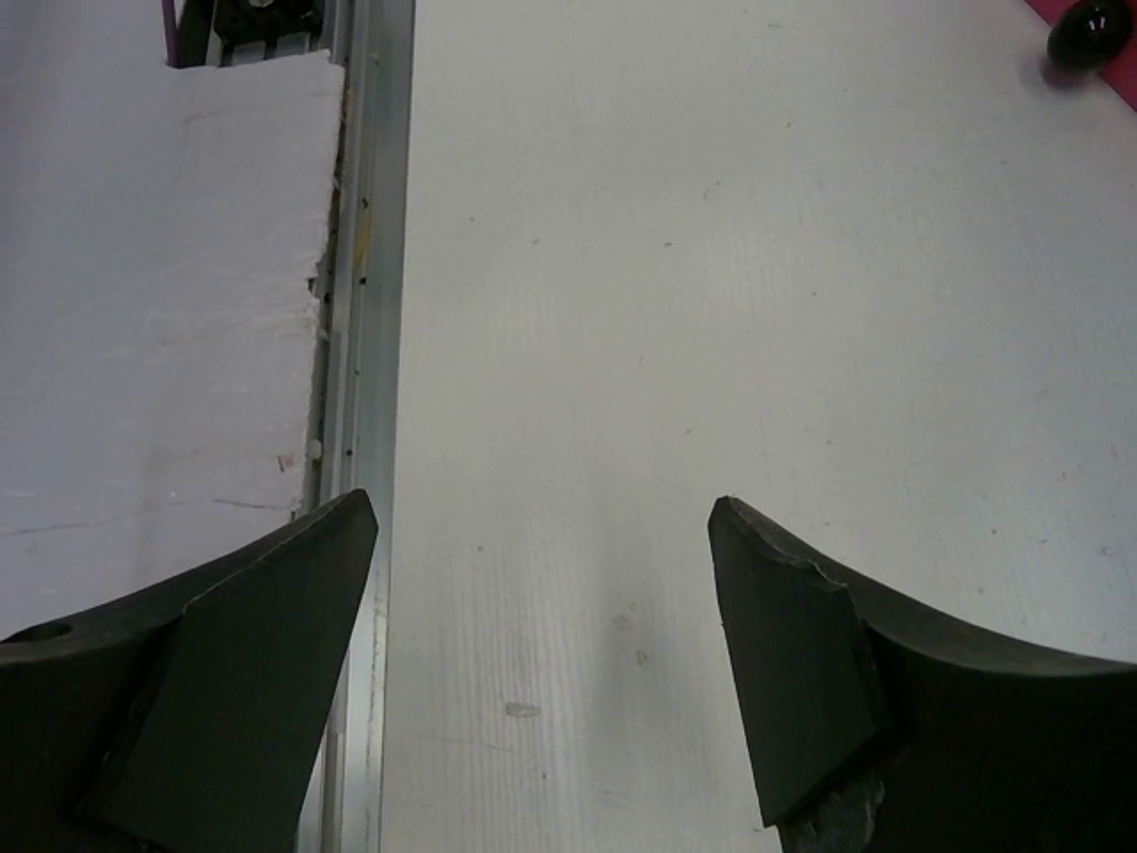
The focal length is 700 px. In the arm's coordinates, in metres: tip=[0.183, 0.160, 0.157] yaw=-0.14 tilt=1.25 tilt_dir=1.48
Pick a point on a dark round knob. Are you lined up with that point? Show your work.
Dark round knob: pixel (1091, 34)
Where the gripper would land if lowered vertically: (601, 603)
Gap right in the picture ≈ 0.218 m
Gap up in the picture ≈ 0.235 m
Picture right, in the arm's axes = (cos(yaw), sin(yaw)) = (cos(-0.14), sin(-0.14)) = (0.990, -0.140)
Picture up, in the arm's axes = (-sin(yaw), cos(yaw)) = (0.140, 0.990)
Move = gap right · picture right + gap up · picture up = 0.218 · (0.990, -0.140) + 0.235 · (0.140, 0.990) = (0.249, 0.202) m
Goal = tip + move = (0.183, 0.160) + (0.249, 0.202) = (0.432, 0.362) m
Distance to move = √(0.249² + 0.202²) = 0.321 m
Lined up (within 0.02 m)? 0.321 ≥ 0.02, so no
